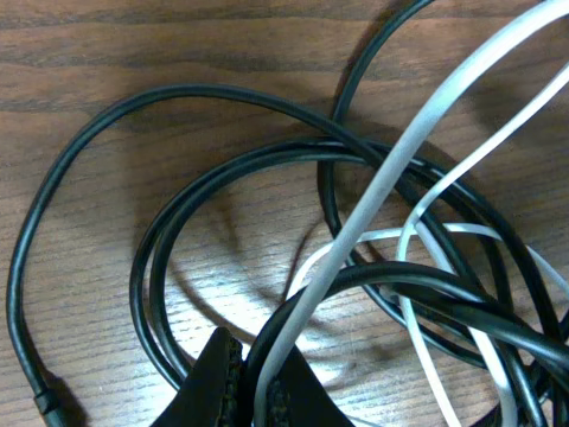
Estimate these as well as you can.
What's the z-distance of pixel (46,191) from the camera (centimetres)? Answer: 12.3 centimetres
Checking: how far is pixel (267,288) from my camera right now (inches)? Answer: 5.6 inches
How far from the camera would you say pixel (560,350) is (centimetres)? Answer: 8.7 centimetres
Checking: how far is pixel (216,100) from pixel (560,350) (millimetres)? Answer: 115 millimetres
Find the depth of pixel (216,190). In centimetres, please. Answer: 13.0 centimetres
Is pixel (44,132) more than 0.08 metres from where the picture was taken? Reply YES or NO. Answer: YES
